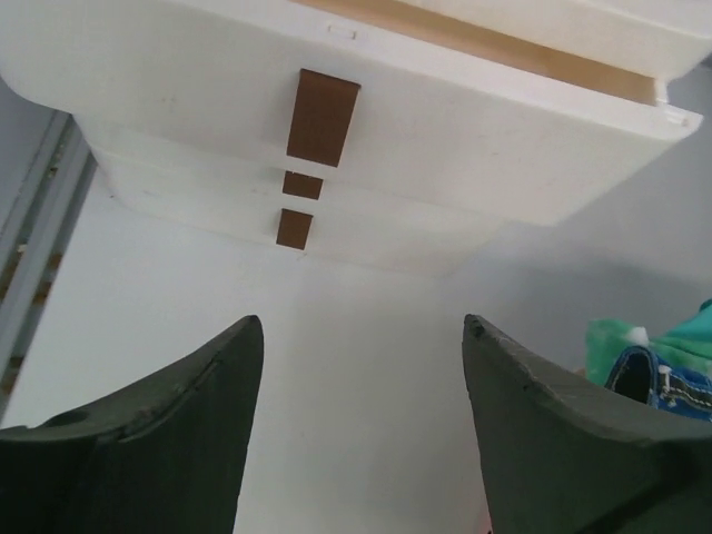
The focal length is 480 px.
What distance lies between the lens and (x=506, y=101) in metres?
0.159

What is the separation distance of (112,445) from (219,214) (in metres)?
0.276

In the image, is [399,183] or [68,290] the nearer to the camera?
[399,183]

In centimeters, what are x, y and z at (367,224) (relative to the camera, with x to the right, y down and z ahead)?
(0.7, -2.7, 30.2)

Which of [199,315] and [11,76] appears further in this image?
[199,315]

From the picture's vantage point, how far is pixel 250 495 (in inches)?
11.83

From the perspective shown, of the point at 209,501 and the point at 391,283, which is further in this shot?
the point at 391,283

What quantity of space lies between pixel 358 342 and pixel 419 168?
178 mm

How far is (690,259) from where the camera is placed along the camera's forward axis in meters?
0.444

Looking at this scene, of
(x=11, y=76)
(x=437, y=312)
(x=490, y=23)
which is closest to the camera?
(x=490, y=23)

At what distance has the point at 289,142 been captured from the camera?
7.24 inches

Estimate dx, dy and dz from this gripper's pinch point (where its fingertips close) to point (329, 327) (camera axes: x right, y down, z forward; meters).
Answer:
(-0.021, 0.026, 0.200)

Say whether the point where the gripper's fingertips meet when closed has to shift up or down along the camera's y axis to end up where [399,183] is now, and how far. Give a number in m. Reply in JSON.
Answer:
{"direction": "up", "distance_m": 0.056}

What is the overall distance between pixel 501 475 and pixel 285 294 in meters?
0.261

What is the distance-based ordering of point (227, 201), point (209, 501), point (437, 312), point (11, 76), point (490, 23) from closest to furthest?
point (209, 501) < point (490, 23) < point (11, 76) < point (227, 201) < point (437, 312)

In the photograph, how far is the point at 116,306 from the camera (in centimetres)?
32.6

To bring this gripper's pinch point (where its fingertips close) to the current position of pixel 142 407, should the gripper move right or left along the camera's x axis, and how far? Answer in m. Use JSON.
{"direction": "left", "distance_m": 0.037}

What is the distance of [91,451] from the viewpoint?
0.188 ft

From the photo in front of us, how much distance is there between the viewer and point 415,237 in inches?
12.34

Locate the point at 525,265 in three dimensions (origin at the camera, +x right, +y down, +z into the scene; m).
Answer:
(0.144, -0.001, 0.402)

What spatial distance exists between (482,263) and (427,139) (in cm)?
22.9

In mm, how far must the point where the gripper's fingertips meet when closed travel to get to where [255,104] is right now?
95

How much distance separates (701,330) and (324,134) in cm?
28.2

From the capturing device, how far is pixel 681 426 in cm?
6.3

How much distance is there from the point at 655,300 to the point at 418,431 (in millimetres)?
254

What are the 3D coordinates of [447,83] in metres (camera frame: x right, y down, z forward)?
(0.030, -0.060, 0.157)

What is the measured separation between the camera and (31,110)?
14.52 inches
